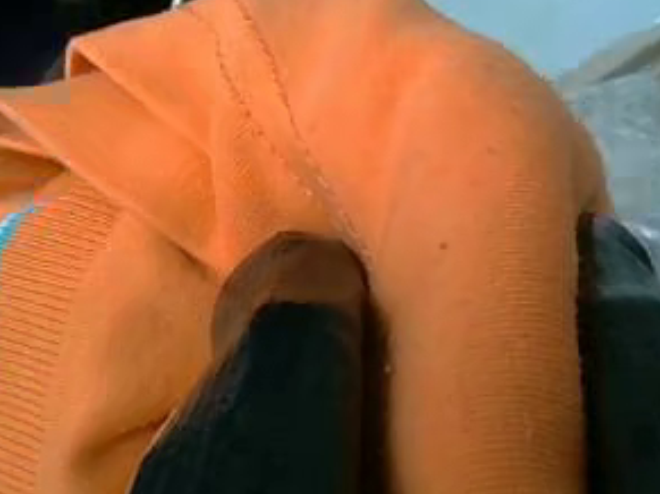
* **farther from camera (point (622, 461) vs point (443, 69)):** Point (443, 69)
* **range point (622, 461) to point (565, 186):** 25 mm
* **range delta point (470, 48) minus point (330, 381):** 30 mm
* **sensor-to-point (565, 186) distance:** 77 mm
